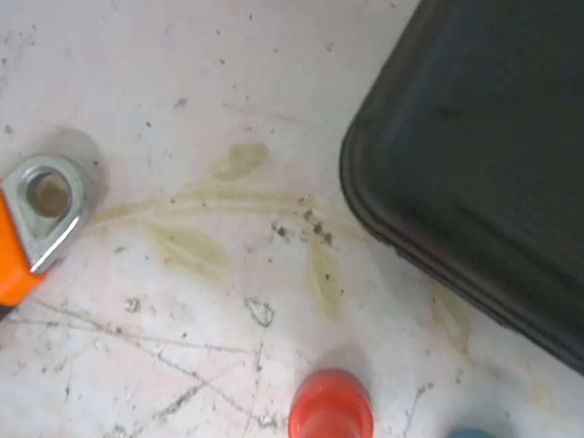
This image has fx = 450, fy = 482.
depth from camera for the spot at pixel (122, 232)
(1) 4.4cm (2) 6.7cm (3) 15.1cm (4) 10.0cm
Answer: 3
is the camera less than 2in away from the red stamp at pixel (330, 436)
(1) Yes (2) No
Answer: 2
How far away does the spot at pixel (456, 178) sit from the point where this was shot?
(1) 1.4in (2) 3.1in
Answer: 2
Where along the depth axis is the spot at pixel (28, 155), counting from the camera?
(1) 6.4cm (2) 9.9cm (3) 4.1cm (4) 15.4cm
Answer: 4
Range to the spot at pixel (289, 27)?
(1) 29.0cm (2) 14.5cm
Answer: 2
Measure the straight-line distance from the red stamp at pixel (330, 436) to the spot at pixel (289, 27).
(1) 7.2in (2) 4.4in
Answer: 2
